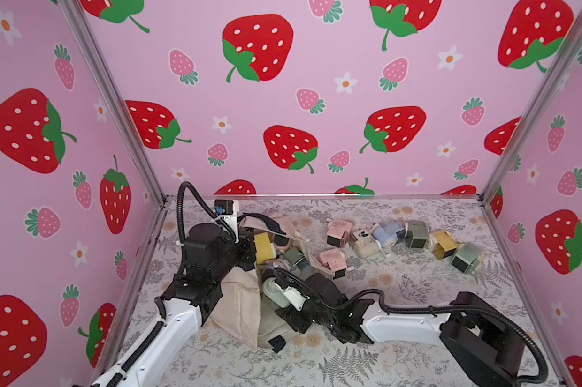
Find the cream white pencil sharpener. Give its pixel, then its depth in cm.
(366, 245), 105.4 cm
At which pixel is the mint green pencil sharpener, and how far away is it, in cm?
(469, 258), 100.6 cm
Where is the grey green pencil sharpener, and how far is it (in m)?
(417, 233), 1.062 m
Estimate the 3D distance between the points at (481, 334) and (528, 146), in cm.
79.7
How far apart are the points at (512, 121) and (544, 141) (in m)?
0.122
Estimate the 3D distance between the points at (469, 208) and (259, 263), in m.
0.777
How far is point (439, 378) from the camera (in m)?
0.843
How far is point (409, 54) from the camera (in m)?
0.898
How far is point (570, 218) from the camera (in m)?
0.880
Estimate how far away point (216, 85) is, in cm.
95.5
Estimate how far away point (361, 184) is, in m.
1.243
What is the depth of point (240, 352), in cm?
87.9
